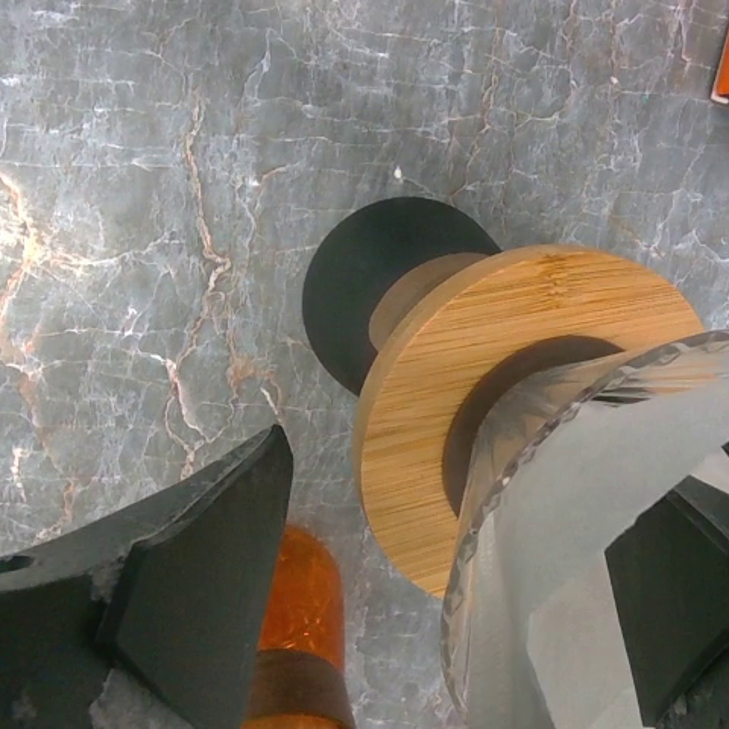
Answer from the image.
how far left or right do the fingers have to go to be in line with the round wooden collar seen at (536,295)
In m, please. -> right by 0.022 m
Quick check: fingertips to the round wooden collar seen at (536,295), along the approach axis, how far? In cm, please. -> approximately 2.5 cm
